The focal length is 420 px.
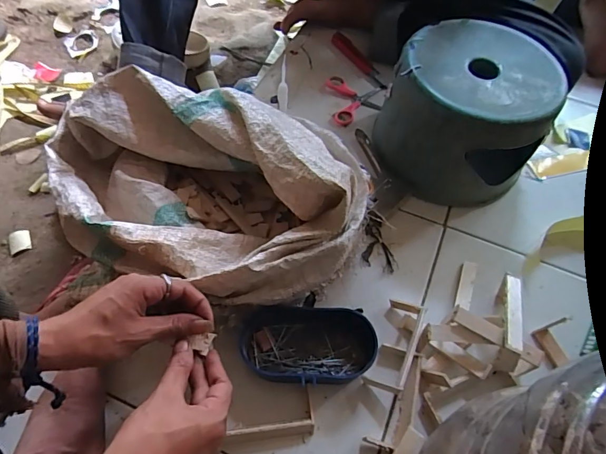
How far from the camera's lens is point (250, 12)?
1.062 m

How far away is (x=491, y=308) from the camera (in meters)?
0.557

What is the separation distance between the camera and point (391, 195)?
2.074 ft

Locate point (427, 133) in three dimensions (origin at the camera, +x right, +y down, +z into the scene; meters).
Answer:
(0.167, -0.126, 0.563)

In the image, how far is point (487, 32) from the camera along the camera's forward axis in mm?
626

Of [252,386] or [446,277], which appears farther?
[446,277]

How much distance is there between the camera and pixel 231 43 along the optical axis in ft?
3.245

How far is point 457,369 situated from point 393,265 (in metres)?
0.155

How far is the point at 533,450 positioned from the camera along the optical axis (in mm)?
346

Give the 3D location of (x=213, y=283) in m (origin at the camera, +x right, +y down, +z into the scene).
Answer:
(-0.094, 0.059, 0.438)

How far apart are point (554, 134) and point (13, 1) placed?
50.47 inches

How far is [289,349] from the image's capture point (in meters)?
0.518

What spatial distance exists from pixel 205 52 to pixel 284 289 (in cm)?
66.9

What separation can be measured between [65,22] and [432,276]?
42.05 inches

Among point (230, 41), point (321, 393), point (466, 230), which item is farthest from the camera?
point (230, 41)

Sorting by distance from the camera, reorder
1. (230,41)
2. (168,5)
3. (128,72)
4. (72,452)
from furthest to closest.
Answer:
(230,41) → (168,5) → (128,72) → (72,452)

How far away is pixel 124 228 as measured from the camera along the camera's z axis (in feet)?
1.511

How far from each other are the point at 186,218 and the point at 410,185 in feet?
1.096

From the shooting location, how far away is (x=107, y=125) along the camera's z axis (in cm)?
55.5

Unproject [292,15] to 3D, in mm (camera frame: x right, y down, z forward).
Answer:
(-21, -433, 857)

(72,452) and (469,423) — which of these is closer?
(469,423)

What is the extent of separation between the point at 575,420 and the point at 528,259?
0.283m

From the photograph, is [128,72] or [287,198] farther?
[128,72]
